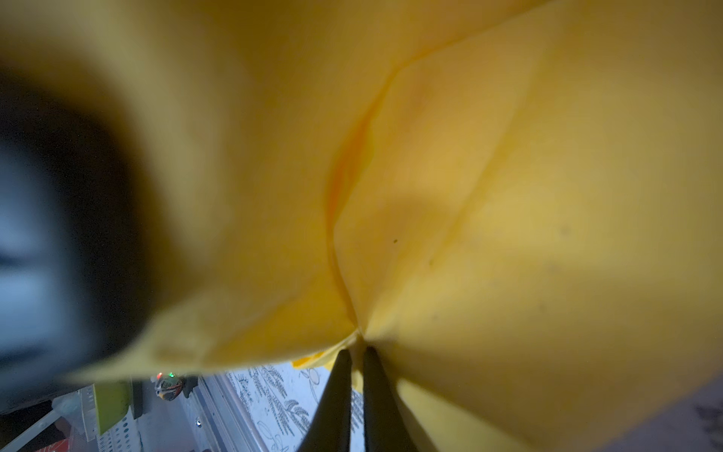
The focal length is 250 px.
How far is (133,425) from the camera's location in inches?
23.66

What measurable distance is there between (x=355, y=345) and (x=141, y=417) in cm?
78.3

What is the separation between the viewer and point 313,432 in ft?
0.196

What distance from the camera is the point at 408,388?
83 millimetres

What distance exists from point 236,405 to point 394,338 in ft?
0.649

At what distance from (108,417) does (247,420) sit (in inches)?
22.51

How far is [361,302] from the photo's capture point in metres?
0.091

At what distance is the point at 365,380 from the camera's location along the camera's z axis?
7.7cm

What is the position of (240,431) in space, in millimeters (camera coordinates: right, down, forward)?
(-95, 161, 205)

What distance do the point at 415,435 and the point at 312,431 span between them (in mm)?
44

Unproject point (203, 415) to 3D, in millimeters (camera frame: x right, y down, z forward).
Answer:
(-156, 185, 257)

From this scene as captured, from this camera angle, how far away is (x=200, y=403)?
0.260 metres

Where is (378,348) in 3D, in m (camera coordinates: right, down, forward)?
(0.007, 0.042, 0.089)

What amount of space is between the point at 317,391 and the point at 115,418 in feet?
2.255

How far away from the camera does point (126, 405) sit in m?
0.535

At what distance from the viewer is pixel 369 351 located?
91 millimetres

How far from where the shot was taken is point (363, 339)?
0.303 ft
